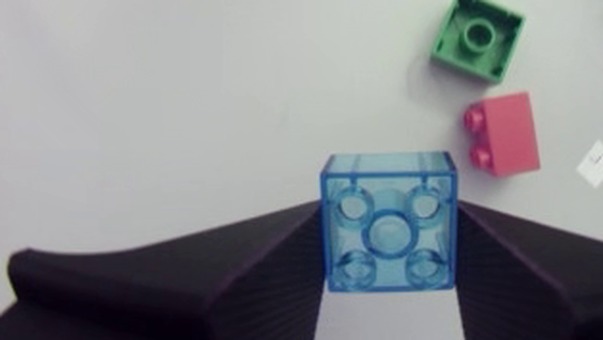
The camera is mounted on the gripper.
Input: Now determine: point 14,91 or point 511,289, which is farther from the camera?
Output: Point 14,91 is deeper.
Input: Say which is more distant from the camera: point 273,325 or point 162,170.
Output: It's point 162,170.
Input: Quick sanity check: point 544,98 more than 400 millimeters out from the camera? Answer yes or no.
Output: No
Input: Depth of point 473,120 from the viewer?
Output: About 160 millimeters from the camera.
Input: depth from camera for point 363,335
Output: Roughly 205 millimeters.
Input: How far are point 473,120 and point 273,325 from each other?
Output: ~124 millimeters
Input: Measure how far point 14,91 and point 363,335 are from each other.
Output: Best guess: 262 millimeters.
